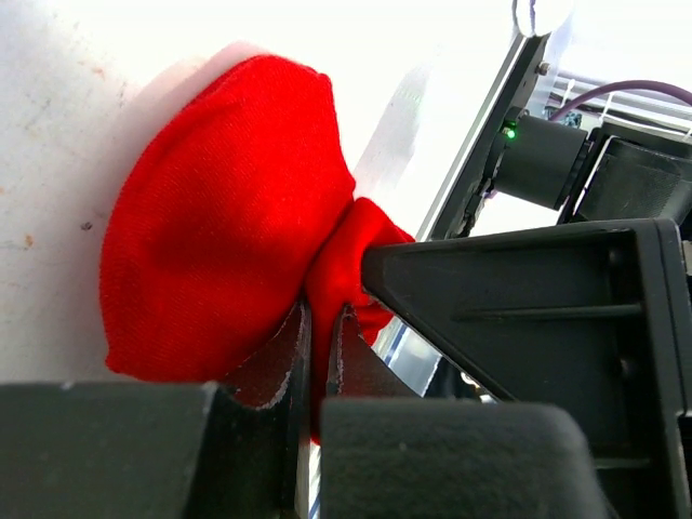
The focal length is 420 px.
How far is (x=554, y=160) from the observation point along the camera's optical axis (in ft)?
0.994

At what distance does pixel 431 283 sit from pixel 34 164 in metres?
0.104

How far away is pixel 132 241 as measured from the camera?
0.257ft

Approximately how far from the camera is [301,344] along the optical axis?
102 millimetres

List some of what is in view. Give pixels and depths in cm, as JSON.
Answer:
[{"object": "red sock", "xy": [216, 216], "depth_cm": 9.4}]

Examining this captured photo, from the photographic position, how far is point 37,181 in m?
0.064

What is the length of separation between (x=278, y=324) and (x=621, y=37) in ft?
2.015

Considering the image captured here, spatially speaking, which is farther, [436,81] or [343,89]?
[436,81]

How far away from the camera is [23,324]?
2.77 inches

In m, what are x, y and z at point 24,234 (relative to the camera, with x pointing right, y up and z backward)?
(-0.050, 0.004, -0.065)

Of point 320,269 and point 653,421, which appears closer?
point 653,421

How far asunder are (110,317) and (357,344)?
0.054 metres

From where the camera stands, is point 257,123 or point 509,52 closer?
point 257,123

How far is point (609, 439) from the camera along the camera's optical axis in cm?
11.6

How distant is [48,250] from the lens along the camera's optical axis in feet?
0.227

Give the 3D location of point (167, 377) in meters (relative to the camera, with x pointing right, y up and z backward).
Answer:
(-0.041, -0.027, -0.098)

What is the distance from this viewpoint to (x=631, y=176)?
0.874ft

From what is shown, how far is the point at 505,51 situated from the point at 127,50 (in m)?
0.287
